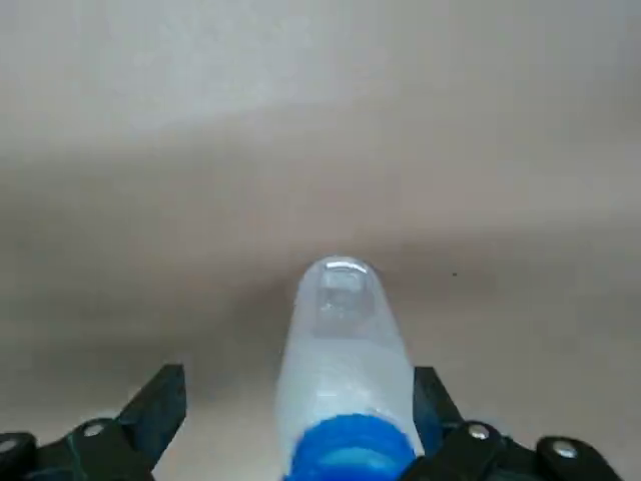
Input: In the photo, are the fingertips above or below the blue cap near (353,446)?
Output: Above.
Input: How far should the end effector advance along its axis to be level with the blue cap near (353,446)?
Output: Roughly 2.7 centimetres.
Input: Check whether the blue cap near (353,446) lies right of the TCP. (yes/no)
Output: Yes.
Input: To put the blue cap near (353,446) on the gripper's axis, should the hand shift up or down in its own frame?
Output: Down.
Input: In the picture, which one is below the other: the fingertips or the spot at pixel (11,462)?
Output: The spot at pixel (11,462).
